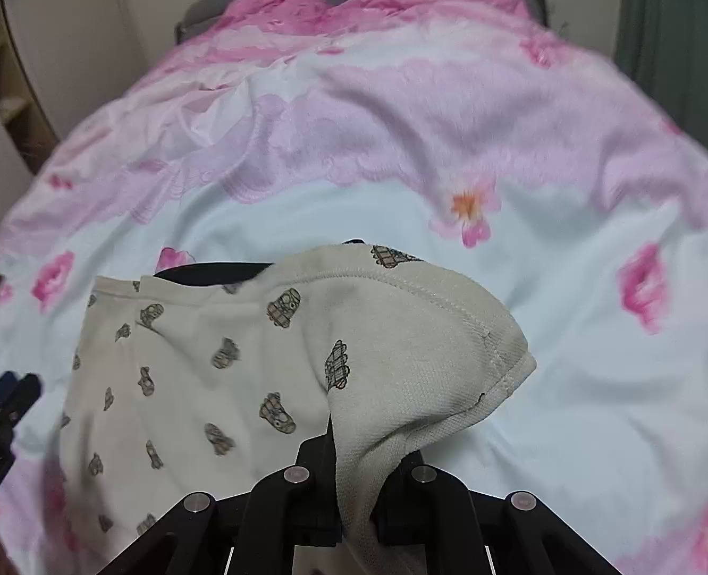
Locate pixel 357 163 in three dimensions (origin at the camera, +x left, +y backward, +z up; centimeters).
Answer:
(-0.3, -25.0, 9.9)

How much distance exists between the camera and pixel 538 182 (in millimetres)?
220

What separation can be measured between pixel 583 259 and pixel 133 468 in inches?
14.97

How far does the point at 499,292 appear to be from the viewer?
0.207m

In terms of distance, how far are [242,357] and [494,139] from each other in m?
0.245

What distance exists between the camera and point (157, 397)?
0.178 m

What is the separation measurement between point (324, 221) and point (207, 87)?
0.390 m

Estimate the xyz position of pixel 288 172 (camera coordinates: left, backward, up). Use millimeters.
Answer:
(55, -261, 98)

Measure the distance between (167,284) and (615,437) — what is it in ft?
1.042

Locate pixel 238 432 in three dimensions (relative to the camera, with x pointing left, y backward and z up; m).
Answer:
(0.066, -0.164, -0.080)

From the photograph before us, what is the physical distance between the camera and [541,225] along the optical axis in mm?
224

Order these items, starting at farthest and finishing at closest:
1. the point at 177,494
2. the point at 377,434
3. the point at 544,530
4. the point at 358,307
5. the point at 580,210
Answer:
the point at 580,210 → the point at 177,494 → the point at 358,307 → the point at 377,434 → the point at 544,530

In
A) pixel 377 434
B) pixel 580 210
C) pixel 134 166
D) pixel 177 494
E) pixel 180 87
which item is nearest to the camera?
pixel 377 434

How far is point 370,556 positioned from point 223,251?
22.0 cm

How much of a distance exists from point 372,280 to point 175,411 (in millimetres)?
157

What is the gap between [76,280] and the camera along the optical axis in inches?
9.62

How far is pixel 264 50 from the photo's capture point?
0.595 metres

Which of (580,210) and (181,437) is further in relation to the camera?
(580,210)

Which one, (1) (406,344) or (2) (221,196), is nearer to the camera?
(1) (406,344)

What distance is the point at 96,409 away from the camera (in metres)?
0.197

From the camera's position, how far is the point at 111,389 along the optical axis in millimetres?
203

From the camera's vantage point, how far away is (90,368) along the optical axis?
0.209 meters

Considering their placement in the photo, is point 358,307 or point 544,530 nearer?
point 544,530
